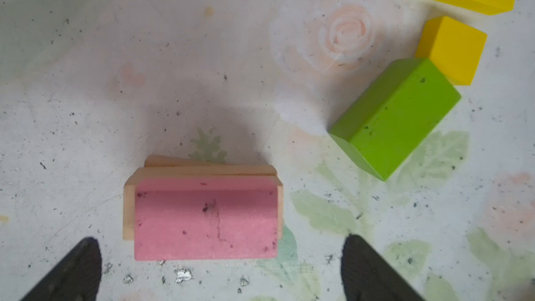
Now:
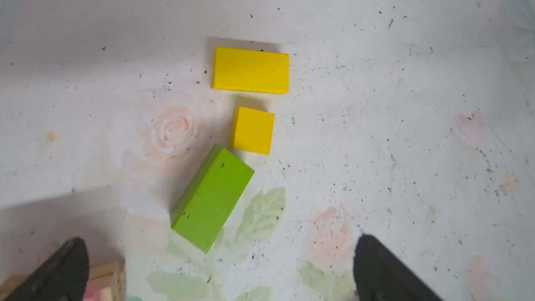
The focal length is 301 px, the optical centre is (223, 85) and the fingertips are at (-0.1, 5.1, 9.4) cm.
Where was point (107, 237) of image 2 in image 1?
[254, 139]
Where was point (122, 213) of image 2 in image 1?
[273, 116]
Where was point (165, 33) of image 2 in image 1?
out of view
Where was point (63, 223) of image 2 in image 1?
[210, 111]
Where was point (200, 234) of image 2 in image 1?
[383, 157]
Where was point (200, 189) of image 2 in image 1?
[390, 103]
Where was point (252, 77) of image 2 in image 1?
out of view
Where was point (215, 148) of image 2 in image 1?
[398, 64]
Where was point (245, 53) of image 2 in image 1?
out of view
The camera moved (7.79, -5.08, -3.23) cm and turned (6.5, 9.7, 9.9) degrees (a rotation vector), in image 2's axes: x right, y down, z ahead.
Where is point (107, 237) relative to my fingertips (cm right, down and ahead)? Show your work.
In image 1: (254, 139)
Lens distortion: small
Without the rotation = (254, 139) rotated by (-6.5, -9.7, -9.9) degrees = (215, 173)
Parallax in x = 215 - 107 = 108 px
Pixels from centre = 215 - 223 = -8 px
Depth = (focal length * move right - pixels from centre * move ahead) / parallax = (301 * 7.79 - (-8) * (-3.23)) / 108 = (2344.79 - 25.84) / 108 = 2318.95 / 108 = 21.5 cm
Right of the camera: about -8.2 cm
Down from the camera: about 10.1 cm
From the fingertips = (right, down, depth) - fingertips = (-8.2, 10.1, 21.5) - (-0.1, 5.1, 9.4) = (-8.1, 5.0, 12.1) cm
Would closing now pinch that exact spot? no
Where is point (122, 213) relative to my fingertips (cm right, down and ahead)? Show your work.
In image 1: (273, 116)
Lens distortion: small
Without the rotation = (273, 116) rotated by (-6.5, -9.7, -9.9) degrees = (230, 145)
Parallax in x = 230 - 122 = 108 px
Pixels from centre = 230 - 223 = 7 px
Depth = (focal length * move right - pixels from centre * move ahead) / parallax = (301 * 7.79 - 7 * (-3.23)) / 108 = (2344.79 - (-22.61)) / 108 = 2367.4 / 108 = 21.9 cm
Right of the camera: about -7.4 cm
Down from the camera: about 8.7 cm
From the fingertips = (right, down, depth) - fingertips = (-7.4, 8.7, 21.9) - (-0.1, 5.1, 9.4) = (-7.3, 3.6, 12.5) cm
Would closing now pinch that exact spot? no
